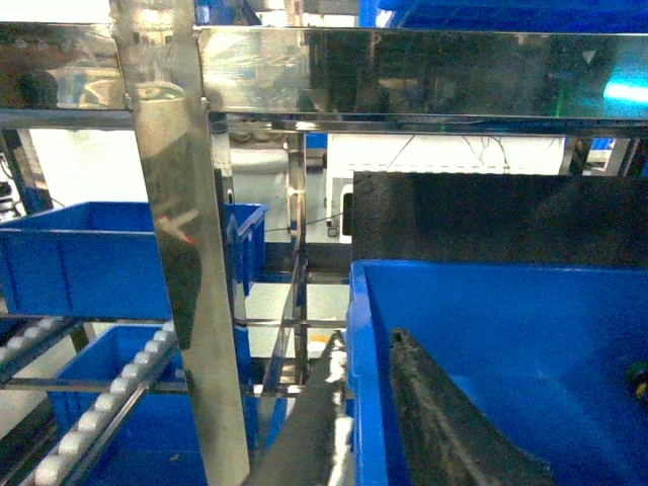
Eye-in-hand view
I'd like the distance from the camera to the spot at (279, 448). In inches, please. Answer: Approximately 2.5 inches
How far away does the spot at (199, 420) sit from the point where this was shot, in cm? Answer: Approximately 29.9 centimeters
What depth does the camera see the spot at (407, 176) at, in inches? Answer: Approximately 19.9 inches
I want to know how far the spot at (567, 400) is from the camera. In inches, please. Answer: Approximately 20.9 inches
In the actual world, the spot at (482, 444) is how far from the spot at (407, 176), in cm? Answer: Approximately 46.4 centimeters
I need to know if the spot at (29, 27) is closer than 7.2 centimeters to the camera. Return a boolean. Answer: False
